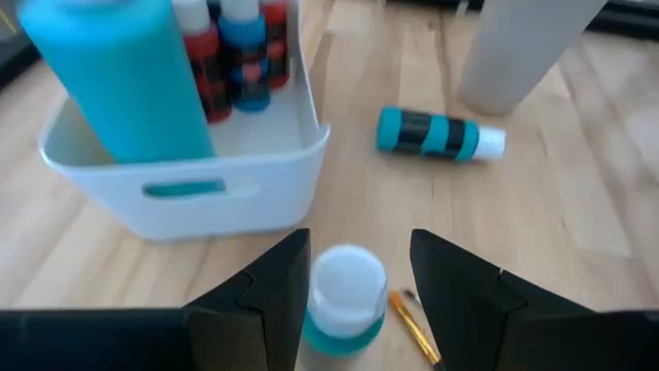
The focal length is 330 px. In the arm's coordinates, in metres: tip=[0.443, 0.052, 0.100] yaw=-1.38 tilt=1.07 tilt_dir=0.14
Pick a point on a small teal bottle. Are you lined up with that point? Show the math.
Small teal bottle: at (343, 302)
Going straight down, the gripper lands at: (360, 257)
Offset right in the picture ≈ -0.006 m
Offset up in the picture ≈ -0.013 m
Picture right, in the arm's axes = (cos(yaw), sin(yaw)) = (cos(-1.38), sin(-1.38)) = (0.190, -0.982)
Picture up, in the arm's axes = (-sin(yaw), cos(yaw)) = (0.982, 0.190)
Move = offset right × picture right + offset up × picture up = -0.006 × (0.190, -0.982) + (-0.013) × (0.982, 0.190) = (-0.014, 0.003) m
Target = tip + move = (0.443, 0.052) + (-0.014, 0.003) = (0.429, 0.055) m
Distance to move = √((-0.014)² + 0.003²) = 0.014 m
Lined up (within 0.02 m)? 0.014 < 0.02, so yes
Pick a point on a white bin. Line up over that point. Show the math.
White bin: at (206, 176)
Going straight down, the gripper lands at: (360, 257)
Offset right in the picture ≈ -0.068 m
Offset up in the picture ≈ 0.052 m
Picture right, in the arm's axes = (cos(yaw), sin(yaw)) = (cos(-1.38), sin(-1.38)) = (0.190, -0.982)
Picture up, in the arm's axes = (-sin(yaw), cos(yaw)) = (0.982, 0.190)
Move = offset right × picture right + offset up × picture up = -0.068 × (0.190, -0.982) + 0.052 × (0.982, 0.190) = (0.038, 0.077) m
Target = tip + move = (0.443, 0.052) + (0.038, 0.077) = (0.481, 0.129) m
Distance to move = √(0.038² + 0.077²) = 0.086 m
Lined up already (within 0.02 m)? 0.086 ≥ 0.02, so no
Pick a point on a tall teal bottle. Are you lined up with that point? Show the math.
Tall teal bottle: at (123, 83)
Going straight down, the gripper lands at: (360, 257)
Offset right in the picture ≈ -0.094 m
Offset up in the picture ≈ 0.059 m
Picture right, in the arm's axes = (cos(yaw), sin(yaw)) = (cos(-1.38), sin(-1.38)) = (0.190, -0.982)
Picture up, in the arm's axes = (-sin(yaw), cos(yaw)) = (0.982, 0.190)
Move = offset right × picture right + offset up × picture up = -0.094 × (0.190, -0.982) + 0.059 × (0.982, 0.190) = (0.040, 0.104) m
Target = tip + move = (0.443, 0.052) + (0.040, 0.104) = (0.483, 0.156) m
Distance to move = √(0.040² + 0.104²) = 0.111 m
Lined up (within 0.02 m)? 0.111 ≥ 0.02, so no
